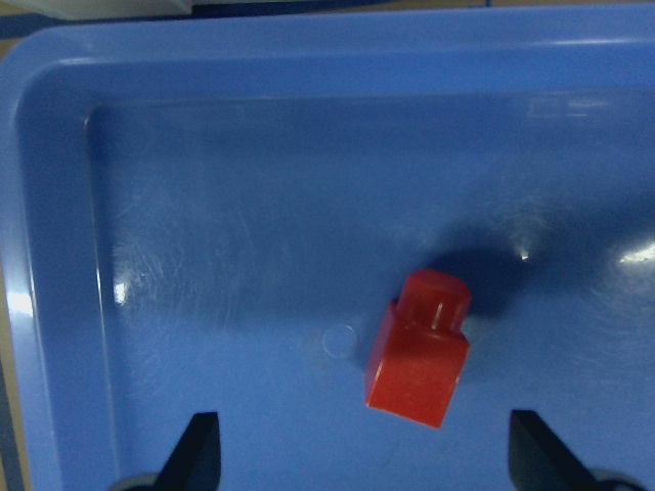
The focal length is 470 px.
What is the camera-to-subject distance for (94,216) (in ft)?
0.706

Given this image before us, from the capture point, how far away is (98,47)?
0.175 meters

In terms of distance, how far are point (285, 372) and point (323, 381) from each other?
1.9cm

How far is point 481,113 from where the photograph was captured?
0.196m

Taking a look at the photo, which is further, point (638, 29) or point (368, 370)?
point (368, 370)

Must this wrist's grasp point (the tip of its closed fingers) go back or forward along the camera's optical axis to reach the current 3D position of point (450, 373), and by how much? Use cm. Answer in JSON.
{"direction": "forward", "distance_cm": 2.2}

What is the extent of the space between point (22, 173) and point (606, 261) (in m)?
0.246

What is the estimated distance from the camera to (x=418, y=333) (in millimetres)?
182

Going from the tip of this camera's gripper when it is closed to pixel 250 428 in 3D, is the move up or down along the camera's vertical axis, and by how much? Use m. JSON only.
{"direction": "down", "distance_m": 0.030}

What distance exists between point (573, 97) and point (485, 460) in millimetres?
166

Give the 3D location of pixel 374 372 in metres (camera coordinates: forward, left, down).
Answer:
(0.191, -0.017, 0.052)

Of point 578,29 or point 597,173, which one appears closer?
point 578,29

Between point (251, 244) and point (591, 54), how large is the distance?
0.151m

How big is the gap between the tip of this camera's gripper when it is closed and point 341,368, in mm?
60

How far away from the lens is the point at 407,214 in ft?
0.673

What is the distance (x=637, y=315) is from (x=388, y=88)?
0.478 feet

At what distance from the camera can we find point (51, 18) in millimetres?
206

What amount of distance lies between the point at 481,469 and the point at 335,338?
0.307 feet

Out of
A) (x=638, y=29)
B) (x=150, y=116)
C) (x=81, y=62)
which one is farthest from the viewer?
(x=150, y=116)

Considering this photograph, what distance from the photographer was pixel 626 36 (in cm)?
15.6

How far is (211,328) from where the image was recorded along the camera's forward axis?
22.1cm

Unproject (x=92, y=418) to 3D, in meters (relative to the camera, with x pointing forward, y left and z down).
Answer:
(0.224, 0.113, 0.082)

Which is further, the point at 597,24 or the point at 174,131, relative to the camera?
the point at 174,131

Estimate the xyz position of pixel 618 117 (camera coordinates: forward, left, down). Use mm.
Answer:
(192, -117, -52)

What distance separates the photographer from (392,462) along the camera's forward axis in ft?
0.740

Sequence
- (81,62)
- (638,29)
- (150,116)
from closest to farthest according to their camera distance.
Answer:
(638,29), (81,62), (150,116)

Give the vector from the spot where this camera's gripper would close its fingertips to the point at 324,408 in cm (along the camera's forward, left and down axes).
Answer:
(6.3, 1.5, 1.9)
